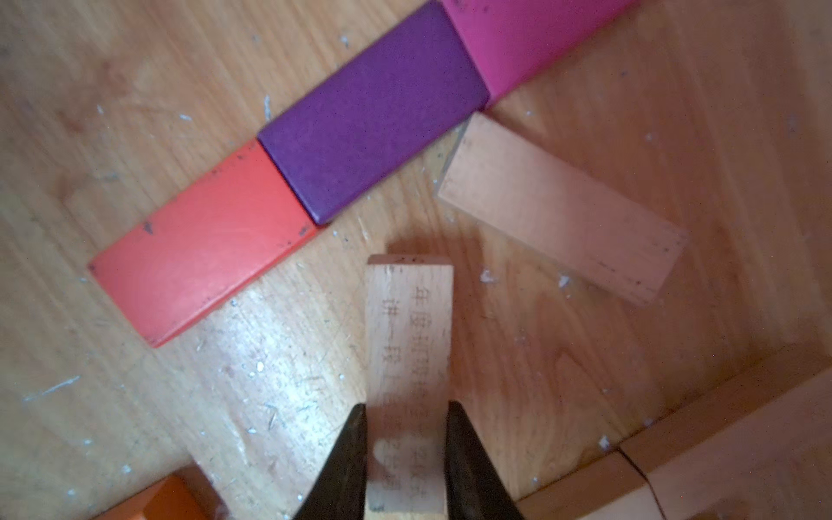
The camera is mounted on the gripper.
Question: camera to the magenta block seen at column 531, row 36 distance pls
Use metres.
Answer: 0.079

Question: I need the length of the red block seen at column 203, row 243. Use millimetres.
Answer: 61

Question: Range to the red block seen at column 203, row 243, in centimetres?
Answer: 8.4

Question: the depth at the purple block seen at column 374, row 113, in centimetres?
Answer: 8.0

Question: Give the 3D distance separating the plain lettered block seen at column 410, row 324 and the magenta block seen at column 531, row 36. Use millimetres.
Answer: 81

